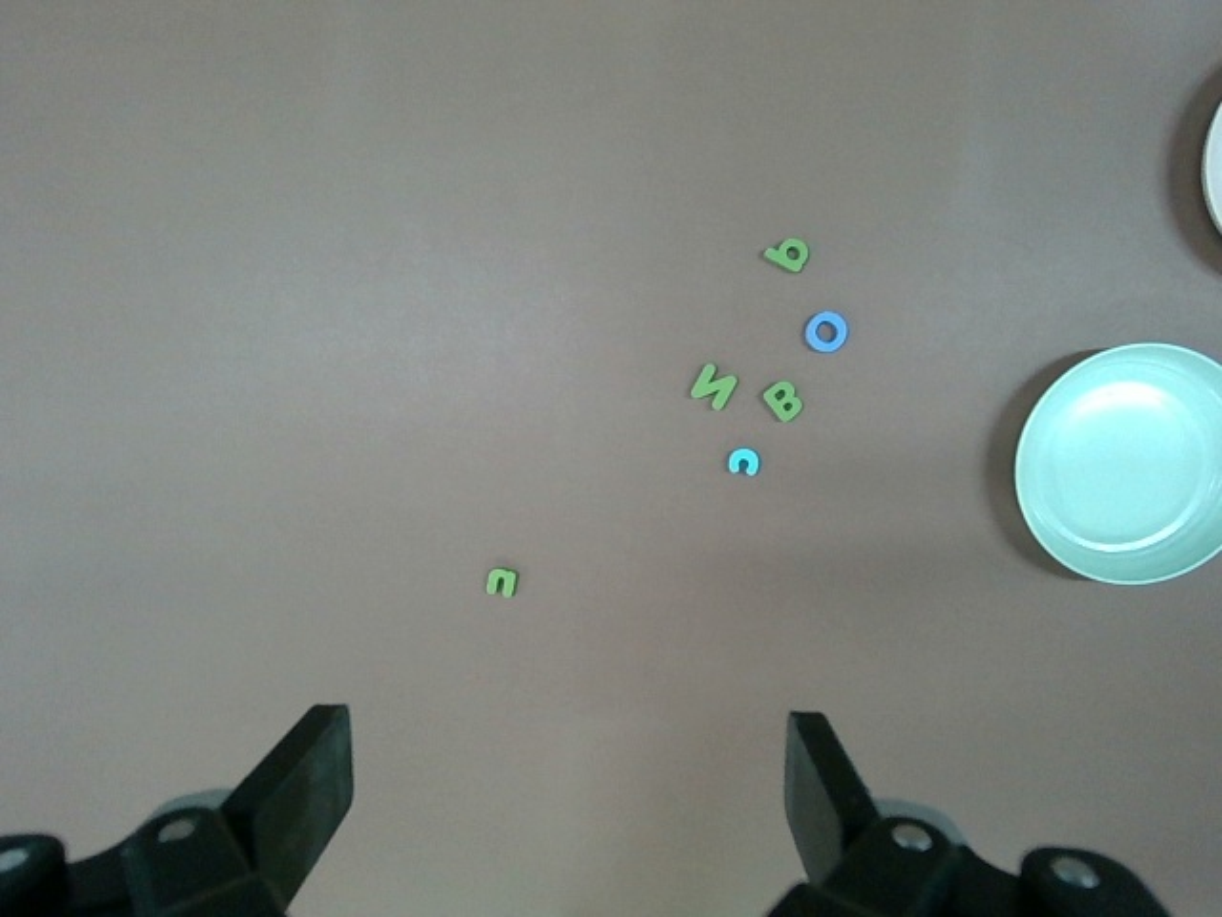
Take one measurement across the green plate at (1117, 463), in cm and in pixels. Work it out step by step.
True size ≈ 19.5 cm
Edges: (1118, 348), (1118, 583)
Size in the image = 583 − 348 = 235 px
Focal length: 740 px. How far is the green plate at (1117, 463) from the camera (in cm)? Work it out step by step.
Distance = focal length × true size / size in the image = 740 × 19.5 / 235 = 61.4 cm
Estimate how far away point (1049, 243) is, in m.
0.61
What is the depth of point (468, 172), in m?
0.62
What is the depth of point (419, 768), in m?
0.68
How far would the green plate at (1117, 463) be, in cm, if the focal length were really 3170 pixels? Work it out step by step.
Distance = focal length × true size / size in the image = 3170 × 19.5 / 235 = 263.0 cm
